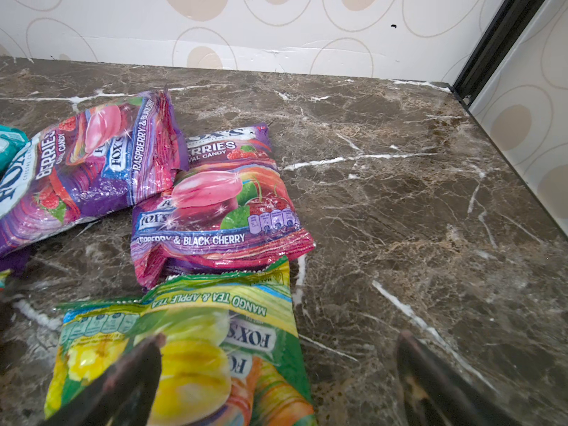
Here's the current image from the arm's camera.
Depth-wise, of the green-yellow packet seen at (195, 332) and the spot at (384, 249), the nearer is the green-yellow packet seen at (195, 332).
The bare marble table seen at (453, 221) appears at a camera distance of 216 millimetres.
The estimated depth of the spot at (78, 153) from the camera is 173 millimetres.
